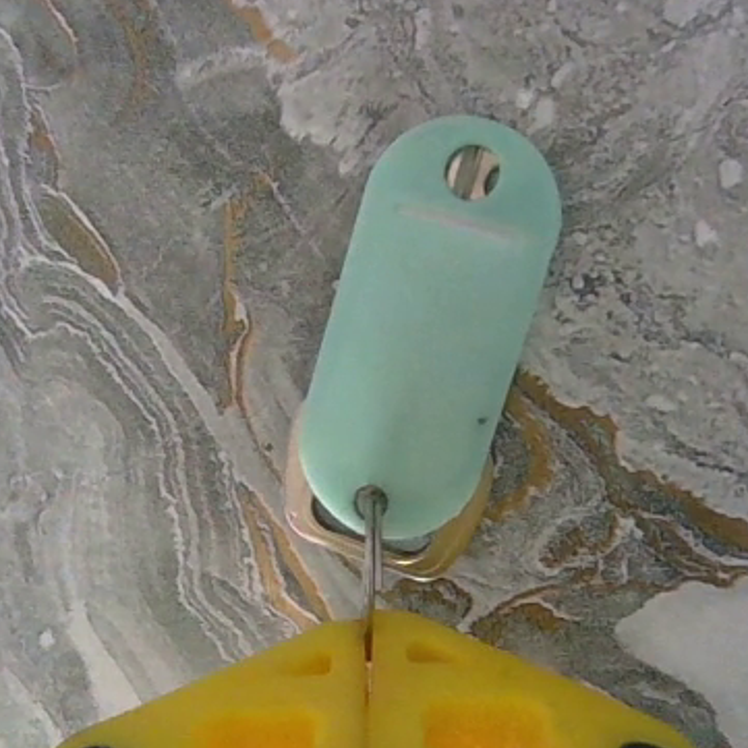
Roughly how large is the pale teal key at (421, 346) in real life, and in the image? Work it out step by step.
Real size ≈ 4.4 cm
Endpoints: (380, 488), (488, 120)
Apparent size = sqrt((488 - 380)^2 + (488 - 120)^2) = 384 px
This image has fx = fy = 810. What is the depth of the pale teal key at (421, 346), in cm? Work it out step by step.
Depth = focal length * real size / apparent size = 810 * 4.4 / 384 = 9.3 cm
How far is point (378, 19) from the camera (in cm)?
9.3
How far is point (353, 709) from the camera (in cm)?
7.0
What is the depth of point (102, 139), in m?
0.104
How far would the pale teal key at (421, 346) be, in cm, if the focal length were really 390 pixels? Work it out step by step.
Depth = focal length * real size / apparent size = 390 * 4.4 / 384 = 4.5 cm
